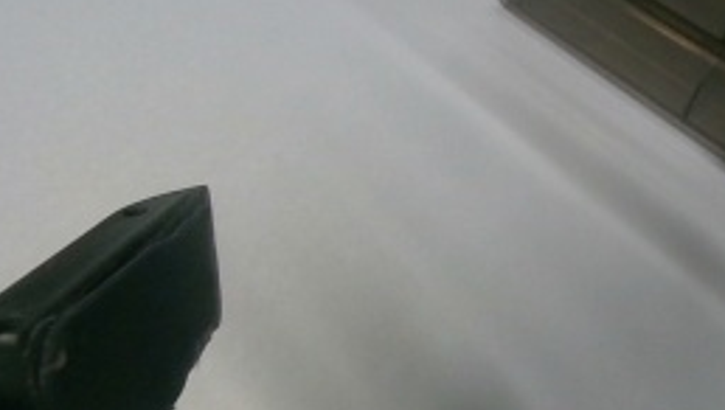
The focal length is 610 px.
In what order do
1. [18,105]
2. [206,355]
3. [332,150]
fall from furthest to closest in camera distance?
[18,105]
[332,150]
[206,355]

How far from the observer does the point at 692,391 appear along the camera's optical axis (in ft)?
0.49

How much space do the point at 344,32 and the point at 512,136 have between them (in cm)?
7.6

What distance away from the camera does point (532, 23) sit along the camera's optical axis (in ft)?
0.70

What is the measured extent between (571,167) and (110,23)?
0.18 metres

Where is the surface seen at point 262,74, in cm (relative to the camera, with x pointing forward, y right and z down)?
(22.2, -3.4, -4.6)

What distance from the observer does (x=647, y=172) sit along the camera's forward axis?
0.593ft

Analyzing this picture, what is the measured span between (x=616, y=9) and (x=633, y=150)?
4.5cm

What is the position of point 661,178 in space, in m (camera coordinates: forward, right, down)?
(0.179, 0.093, -0.008)

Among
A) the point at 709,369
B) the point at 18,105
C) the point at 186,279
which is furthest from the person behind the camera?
the point at 18,105

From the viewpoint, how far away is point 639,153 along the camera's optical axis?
0.18 meters

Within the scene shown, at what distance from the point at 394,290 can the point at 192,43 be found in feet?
0.41

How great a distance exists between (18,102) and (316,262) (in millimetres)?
127

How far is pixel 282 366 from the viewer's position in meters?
0.17

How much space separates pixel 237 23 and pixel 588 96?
13.2cm

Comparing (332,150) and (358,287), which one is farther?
(332,150)

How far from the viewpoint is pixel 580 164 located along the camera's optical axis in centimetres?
18.6

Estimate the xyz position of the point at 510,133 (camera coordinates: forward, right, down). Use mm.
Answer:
(195, 48, -23)

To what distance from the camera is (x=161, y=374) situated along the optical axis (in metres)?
0.08

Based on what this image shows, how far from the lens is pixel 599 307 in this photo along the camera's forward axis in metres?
0.16

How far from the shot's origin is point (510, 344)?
16.3cm

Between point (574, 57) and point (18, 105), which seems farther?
point (18, 105)

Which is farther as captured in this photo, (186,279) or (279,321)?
(279,321)
